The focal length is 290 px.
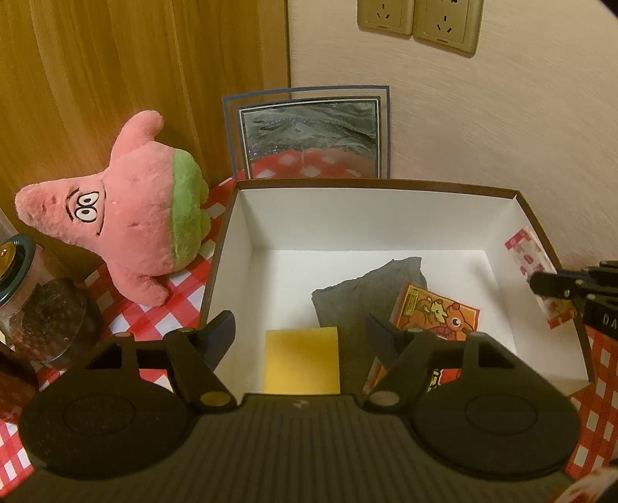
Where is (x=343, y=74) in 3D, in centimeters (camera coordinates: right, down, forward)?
(6.6, -26.7, 38.8)

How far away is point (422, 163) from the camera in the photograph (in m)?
0.392

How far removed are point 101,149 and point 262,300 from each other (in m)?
0.280

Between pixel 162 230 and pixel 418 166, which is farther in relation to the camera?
pixel 418 166

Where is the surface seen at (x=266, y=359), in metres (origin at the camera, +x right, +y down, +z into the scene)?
(-0.031, 0.103, 0.250)

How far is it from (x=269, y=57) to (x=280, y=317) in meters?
0.399

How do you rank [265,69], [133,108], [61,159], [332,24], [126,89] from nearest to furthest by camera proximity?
[61,159] < [126,89] < [133,108] < [332,24] < [265,69]

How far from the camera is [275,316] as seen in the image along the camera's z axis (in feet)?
1.036

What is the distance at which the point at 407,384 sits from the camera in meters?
0.066

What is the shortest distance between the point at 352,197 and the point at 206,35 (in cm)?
29.8

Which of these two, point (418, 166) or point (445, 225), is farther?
point (418, 166)

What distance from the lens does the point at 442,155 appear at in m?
0.358

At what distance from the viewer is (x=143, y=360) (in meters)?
0.081

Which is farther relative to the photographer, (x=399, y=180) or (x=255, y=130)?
(x=255, y=130)

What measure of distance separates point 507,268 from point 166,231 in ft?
1.353

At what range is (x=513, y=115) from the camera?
0.245 meters

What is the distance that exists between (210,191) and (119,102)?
21.3cm

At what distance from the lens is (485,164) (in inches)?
12.33

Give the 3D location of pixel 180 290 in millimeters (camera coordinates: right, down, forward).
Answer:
(-150, 54, 338)

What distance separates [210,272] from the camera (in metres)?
0.227

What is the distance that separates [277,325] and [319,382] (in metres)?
0.093

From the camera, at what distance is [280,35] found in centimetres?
38.3

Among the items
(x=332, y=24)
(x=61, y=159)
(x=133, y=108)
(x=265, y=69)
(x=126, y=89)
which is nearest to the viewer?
(x=61, y=159)
